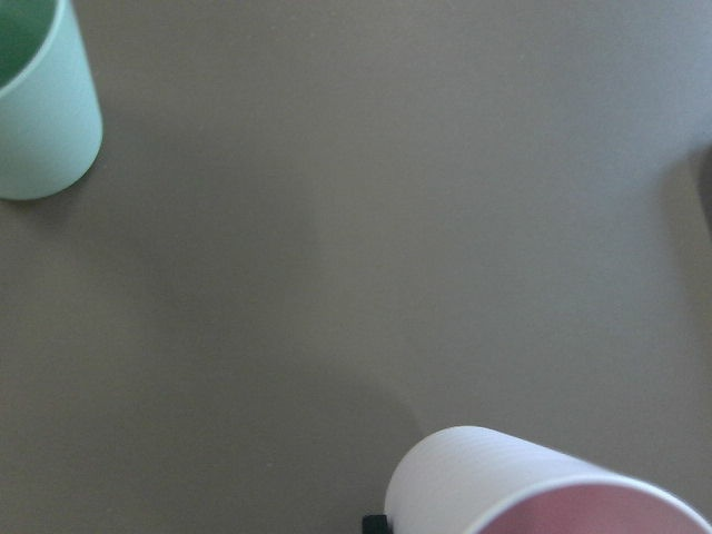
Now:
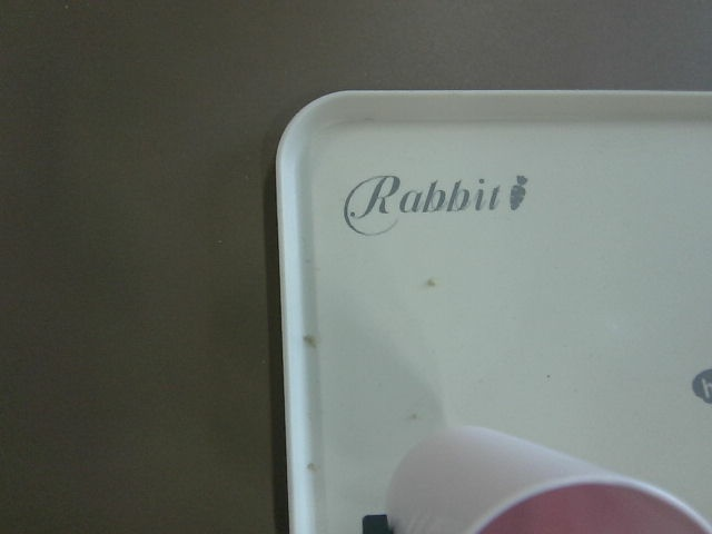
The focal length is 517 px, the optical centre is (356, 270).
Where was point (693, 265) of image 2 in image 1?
out of view
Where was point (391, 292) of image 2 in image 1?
out of view
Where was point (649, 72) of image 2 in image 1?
out of view
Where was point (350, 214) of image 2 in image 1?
out of view
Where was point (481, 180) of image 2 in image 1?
out of view
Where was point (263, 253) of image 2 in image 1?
out of view
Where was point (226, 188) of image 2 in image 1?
[678, 196]
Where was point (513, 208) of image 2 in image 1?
out of view
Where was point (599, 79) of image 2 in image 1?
out of view
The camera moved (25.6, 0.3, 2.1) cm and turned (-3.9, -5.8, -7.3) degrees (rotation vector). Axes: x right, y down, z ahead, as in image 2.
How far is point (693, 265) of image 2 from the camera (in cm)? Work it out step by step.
In image 1: out of view, so can't triangulate
Depth by eye ≈ 24.9 cm
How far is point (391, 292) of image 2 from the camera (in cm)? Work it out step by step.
In image 1: out of view, so can't triangulate
Depth by eye ≈ 22.8 cm
